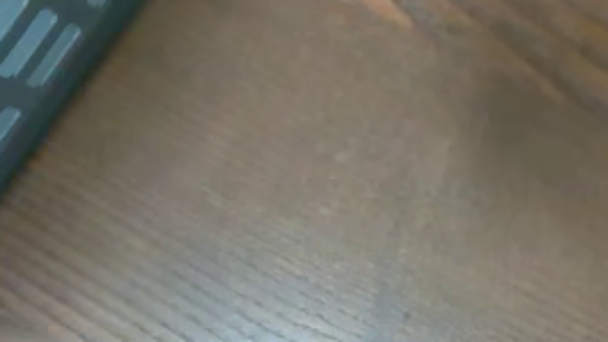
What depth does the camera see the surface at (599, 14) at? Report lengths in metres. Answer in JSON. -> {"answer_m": 0.310}
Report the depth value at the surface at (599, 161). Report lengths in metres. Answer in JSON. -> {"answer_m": 0.303}
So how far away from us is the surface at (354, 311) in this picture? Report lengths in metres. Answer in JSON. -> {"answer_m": 0.316}
